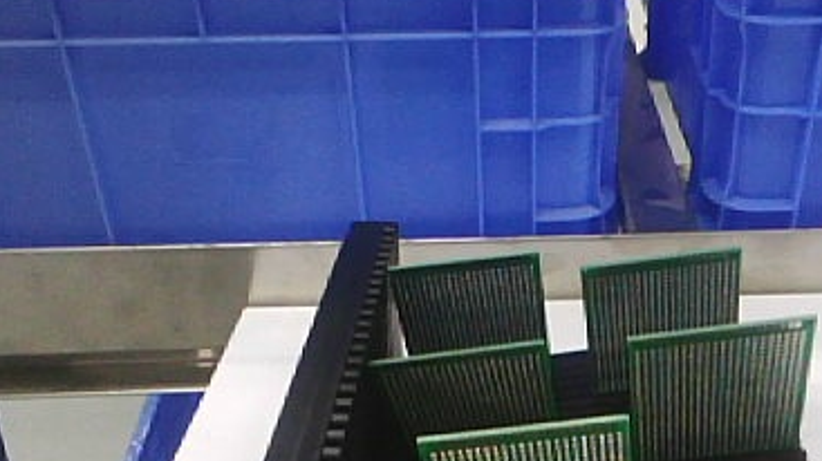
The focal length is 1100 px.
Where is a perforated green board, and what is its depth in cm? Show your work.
Pixel: (717, 390)
Endpoints: (633, 400), (804, 382)
Apparent size = sqrt((804 - 633)^2 + (400 - 382)^2) = 172 px
Actual size ≈ 5.8 cm
Distance from the camera = focal length * actual size / apparent size = 1100 * 5.8 / 172 = 37.1 cm
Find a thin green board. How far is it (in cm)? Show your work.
Pixel: (668, 294)
Endpoints: (587, 331), (738, 309)
Apparent size = sqrt((738 - 587)^2 + (331 - 309)^2) = 153 px
Actual size ≈ 5.7 cm
Distance from the camera = focal length * actual size / apparent size = 1100 * 5.7 / 153 = 41.0 cm
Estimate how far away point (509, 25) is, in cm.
52.2
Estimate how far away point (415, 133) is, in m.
0.555
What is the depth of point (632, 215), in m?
0.601
